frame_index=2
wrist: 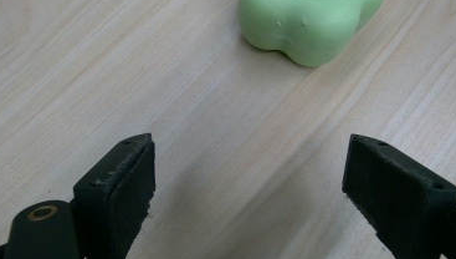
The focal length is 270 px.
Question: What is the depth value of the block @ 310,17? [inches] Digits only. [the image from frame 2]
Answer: 4.3

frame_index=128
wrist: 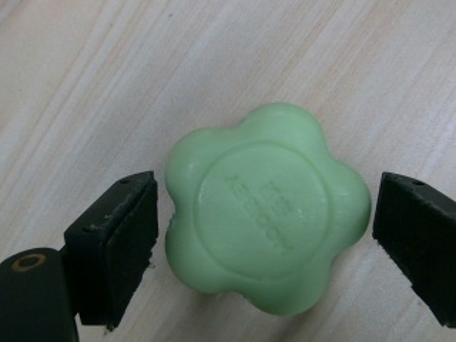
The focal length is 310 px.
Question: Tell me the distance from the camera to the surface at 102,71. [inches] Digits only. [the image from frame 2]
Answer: 5.4

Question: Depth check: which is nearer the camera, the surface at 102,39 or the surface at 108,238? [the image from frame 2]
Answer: surface at 108,238

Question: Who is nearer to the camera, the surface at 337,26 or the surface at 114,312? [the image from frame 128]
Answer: surface at 114,312

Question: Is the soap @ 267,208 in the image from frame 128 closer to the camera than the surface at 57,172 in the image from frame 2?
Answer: Yes.

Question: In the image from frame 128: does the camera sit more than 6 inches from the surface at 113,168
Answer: No.

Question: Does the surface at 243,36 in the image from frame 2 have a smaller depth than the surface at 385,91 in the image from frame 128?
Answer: No.

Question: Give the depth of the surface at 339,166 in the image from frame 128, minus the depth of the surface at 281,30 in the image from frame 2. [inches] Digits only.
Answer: -1.0

